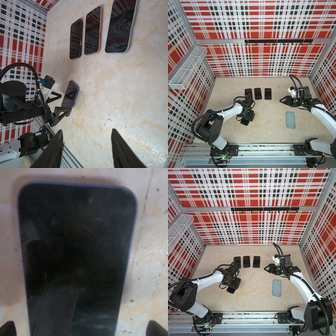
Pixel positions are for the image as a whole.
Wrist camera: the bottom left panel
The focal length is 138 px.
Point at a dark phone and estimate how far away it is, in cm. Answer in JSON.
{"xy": [77, 274], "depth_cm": 9.8}
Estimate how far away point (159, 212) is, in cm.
9.3
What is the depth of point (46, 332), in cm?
11.4
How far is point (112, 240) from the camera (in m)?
0.090
